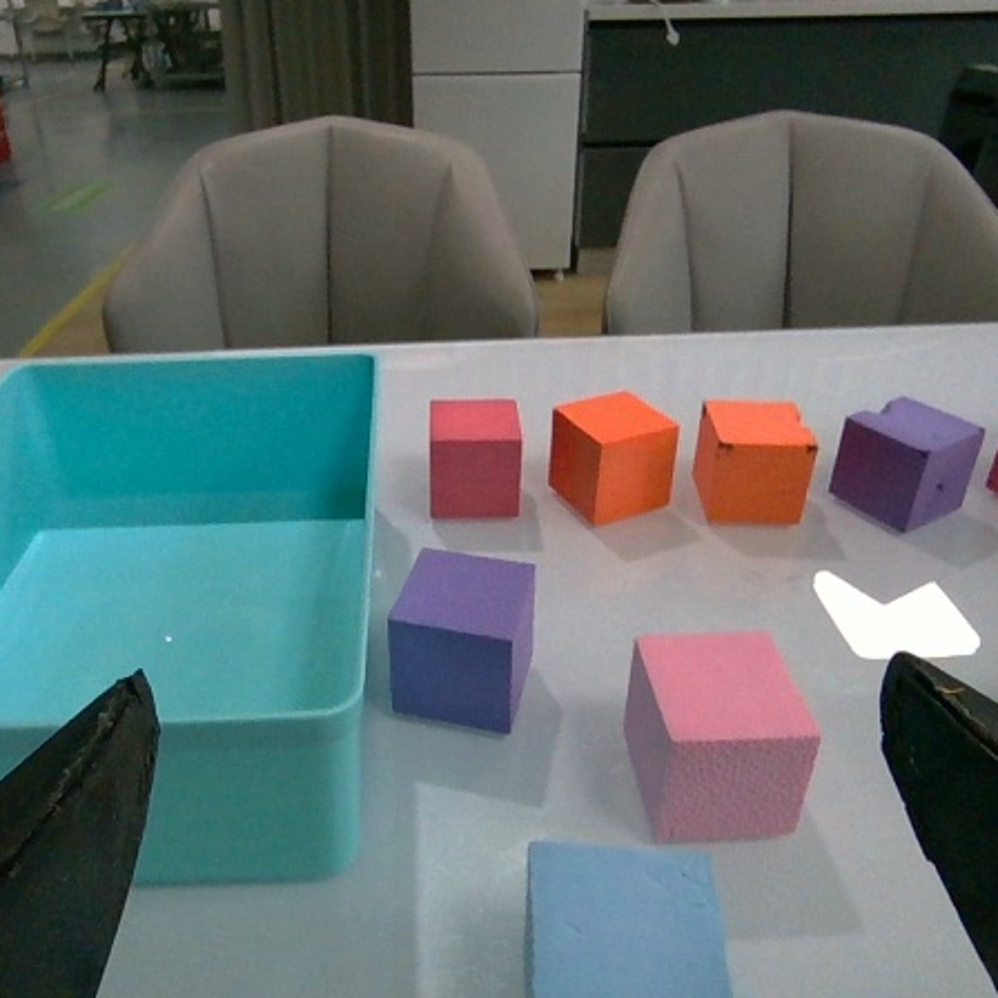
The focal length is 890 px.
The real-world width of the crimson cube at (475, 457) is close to 6cm.
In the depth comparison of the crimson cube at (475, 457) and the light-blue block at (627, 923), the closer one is the light-blue block.
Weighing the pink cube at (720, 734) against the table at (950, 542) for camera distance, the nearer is the pink cube.
